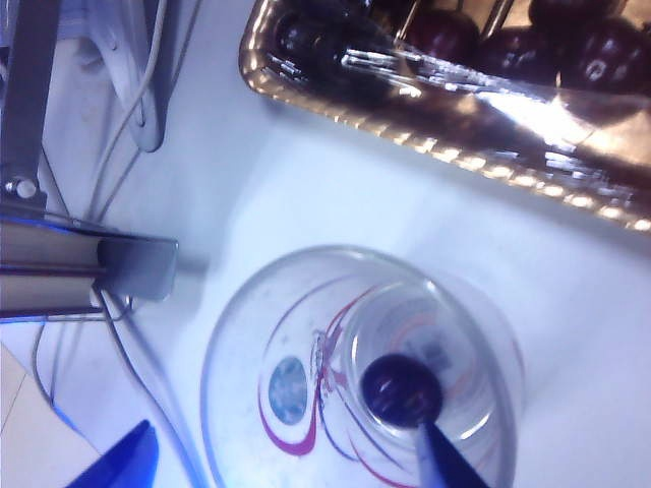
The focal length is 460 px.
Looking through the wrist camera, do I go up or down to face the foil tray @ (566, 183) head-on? Up
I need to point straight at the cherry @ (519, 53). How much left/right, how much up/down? Right: 7 cm, then up: 5 cm
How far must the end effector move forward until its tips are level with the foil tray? ~8 cm
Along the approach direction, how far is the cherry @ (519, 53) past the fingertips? ~11 cm
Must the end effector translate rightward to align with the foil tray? Yes
